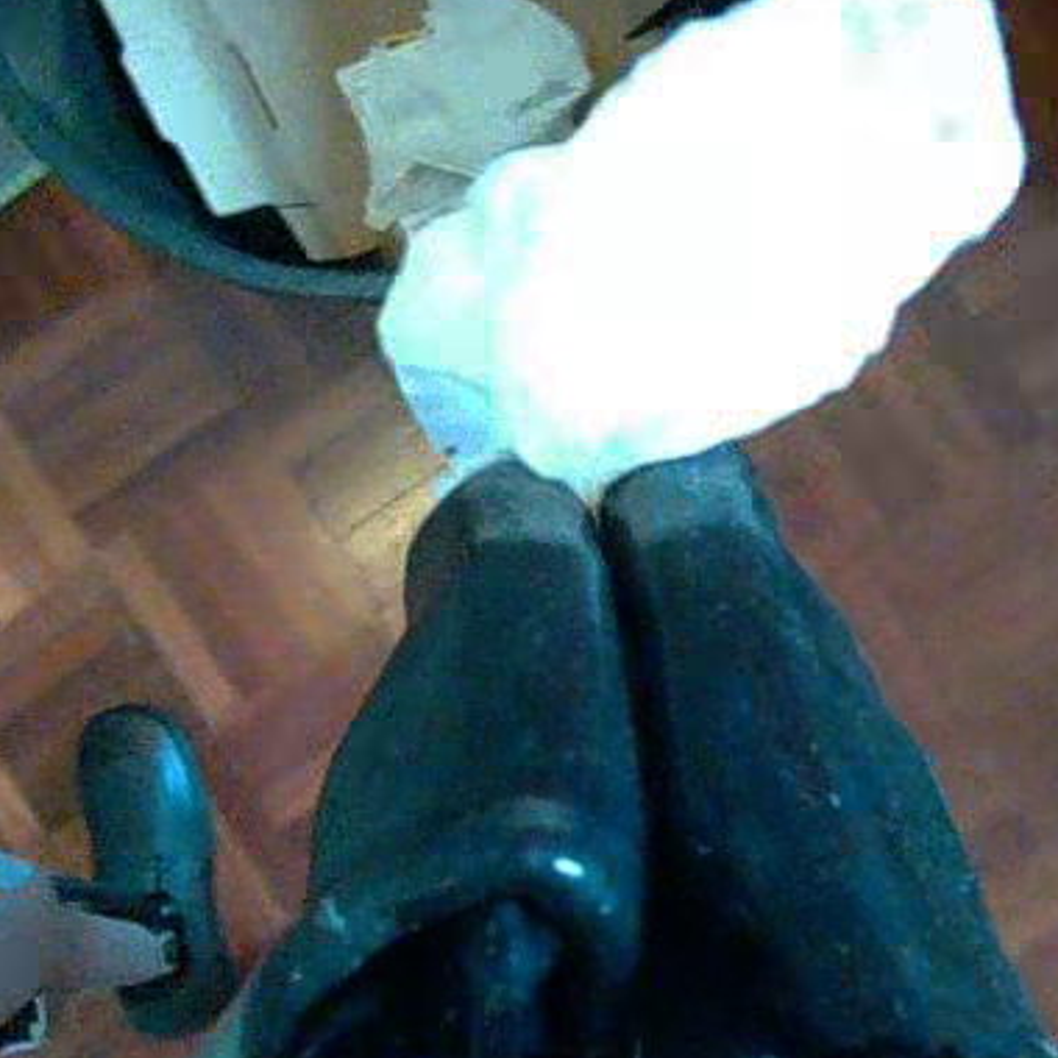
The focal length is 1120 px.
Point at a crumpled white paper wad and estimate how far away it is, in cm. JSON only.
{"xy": [714, 218], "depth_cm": 7.9}
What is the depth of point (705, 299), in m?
0.080
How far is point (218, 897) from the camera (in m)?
0.692
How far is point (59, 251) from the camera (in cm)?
66.8
